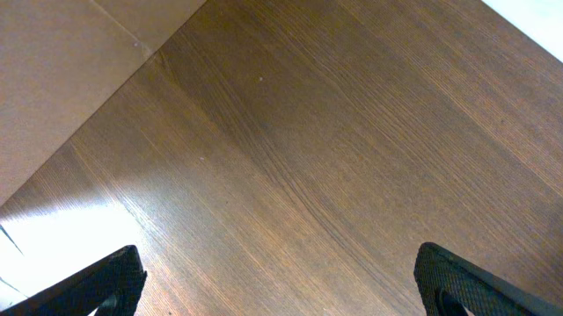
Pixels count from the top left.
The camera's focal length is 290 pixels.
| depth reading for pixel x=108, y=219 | 461mm. |
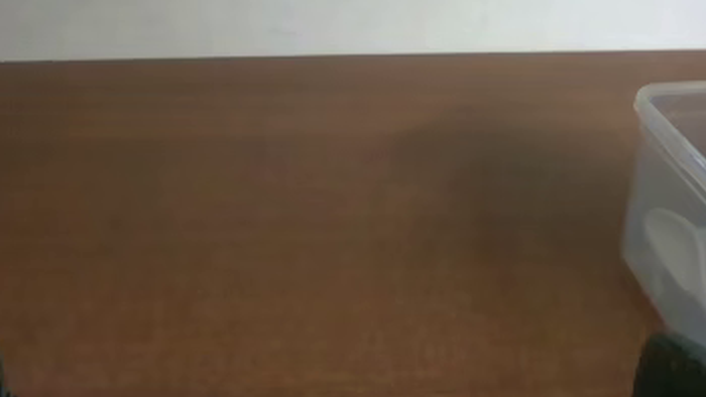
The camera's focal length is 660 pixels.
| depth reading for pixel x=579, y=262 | 377mm. |
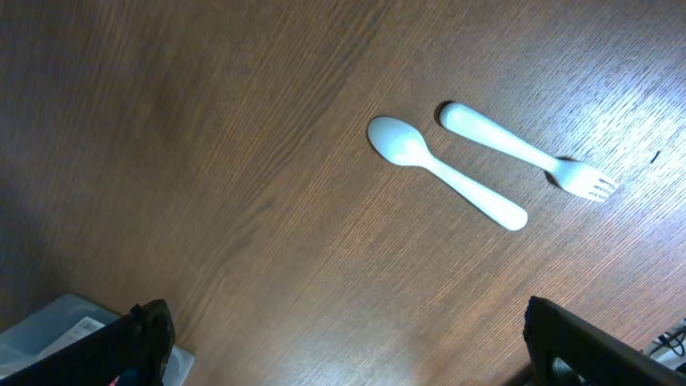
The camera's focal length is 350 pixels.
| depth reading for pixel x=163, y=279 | 369mm. |
